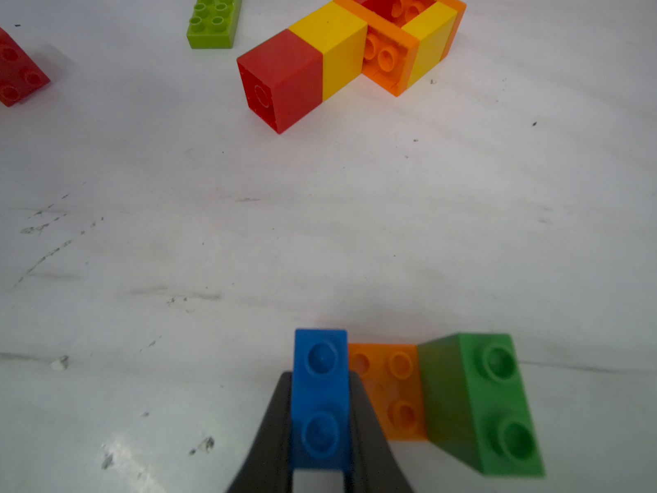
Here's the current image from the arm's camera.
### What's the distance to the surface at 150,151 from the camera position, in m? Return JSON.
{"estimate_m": 0.160}

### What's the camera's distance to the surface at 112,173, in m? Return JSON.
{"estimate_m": 0.154}

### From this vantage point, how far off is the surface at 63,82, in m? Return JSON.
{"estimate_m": 0.181}

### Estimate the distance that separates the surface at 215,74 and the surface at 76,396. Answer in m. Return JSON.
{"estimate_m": 0.188}

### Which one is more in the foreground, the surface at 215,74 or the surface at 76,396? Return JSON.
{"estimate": "surface at 76,396"}

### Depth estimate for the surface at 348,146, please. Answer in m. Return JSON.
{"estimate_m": 0.167}

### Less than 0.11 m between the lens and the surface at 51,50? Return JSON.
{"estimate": false}

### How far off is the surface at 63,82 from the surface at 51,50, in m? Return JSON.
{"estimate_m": 0.040}

